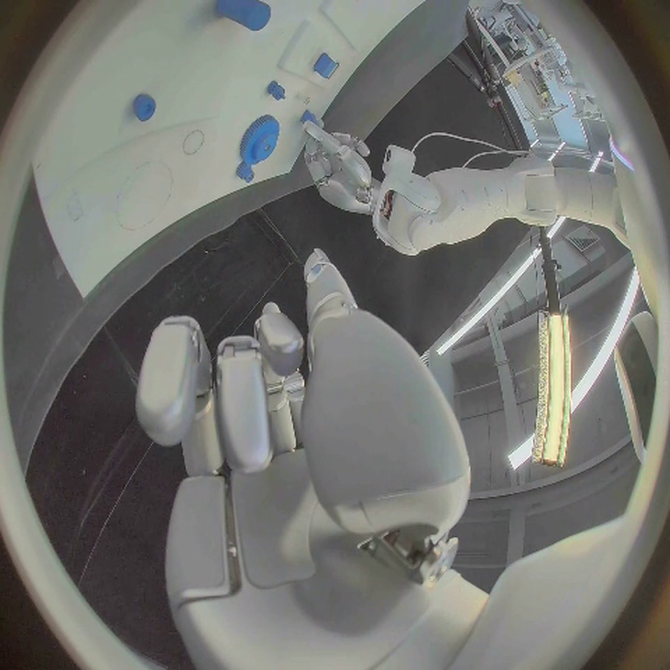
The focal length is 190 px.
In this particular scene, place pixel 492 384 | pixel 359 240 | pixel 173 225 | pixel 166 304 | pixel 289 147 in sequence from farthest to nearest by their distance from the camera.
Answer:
pixel 492 384
pixel 359 240
pixel 166 304
pixel 289 147
pixel 173 225

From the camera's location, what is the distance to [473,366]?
2.49m

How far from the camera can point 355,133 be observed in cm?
42.9

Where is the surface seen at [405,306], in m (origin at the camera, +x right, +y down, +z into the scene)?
(0.485, -0.143, 1.127)

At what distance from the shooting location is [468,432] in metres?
2.22

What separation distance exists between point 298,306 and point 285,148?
2.262 ft

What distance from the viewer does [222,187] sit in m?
0.21

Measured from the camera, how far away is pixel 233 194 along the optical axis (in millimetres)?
252

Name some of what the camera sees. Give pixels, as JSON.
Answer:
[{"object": "long strip light", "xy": [547, 378]}]

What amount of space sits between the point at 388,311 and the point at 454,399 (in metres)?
2.41

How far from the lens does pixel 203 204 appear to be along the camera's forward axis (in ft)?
0.66

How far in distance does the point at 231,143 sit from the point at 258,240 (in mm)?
693

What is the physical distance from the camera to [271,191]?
358 millimetres

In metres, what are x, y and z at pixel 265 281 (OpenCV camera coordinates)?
(-0.288, -0.197, 0.825)

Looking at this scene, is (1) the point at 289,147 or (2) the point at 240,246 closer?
(1) the point at 289,147

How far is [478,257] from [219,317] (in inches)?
57.54

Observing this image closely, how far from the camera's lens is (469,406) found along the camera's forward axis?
2348 mm

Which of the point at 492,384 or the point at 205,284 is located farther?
the point at 492,384
